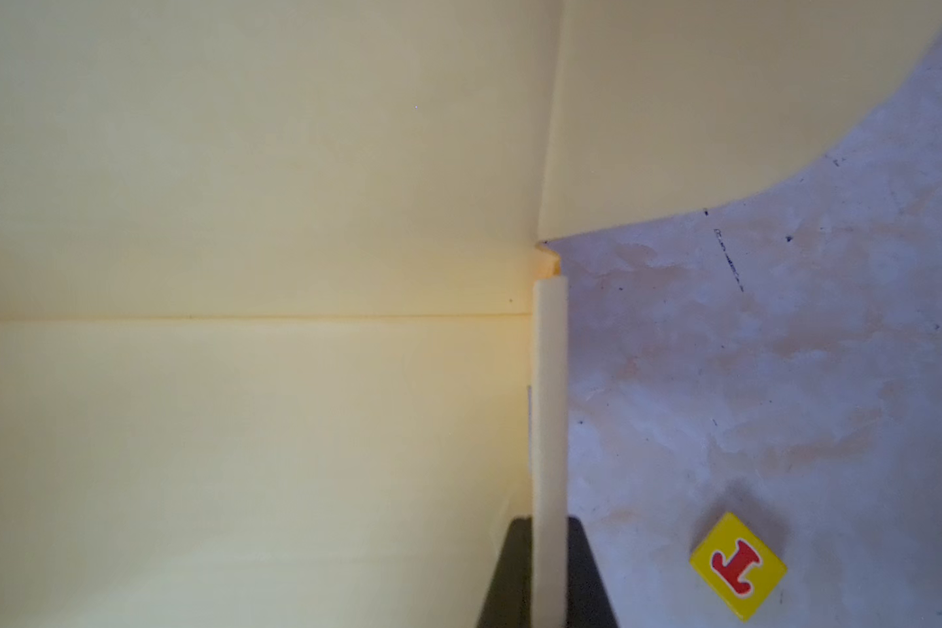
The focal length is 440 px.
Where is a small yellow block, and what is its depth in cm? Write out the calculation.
Location: (734, 560)
Endpoints: (714, 590), (761, 542)
Span in the image = √((761 - 714)² + (590 - 542)²) = 67 px
True span ≈ 2.8 cm
Distance = focal length · true span / span in the image = 440 · 2.8 / 67 = 18.4 cm
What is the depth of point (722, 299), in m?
0.258
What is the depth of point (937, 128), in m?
0.257
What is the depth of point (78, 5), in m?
0.049
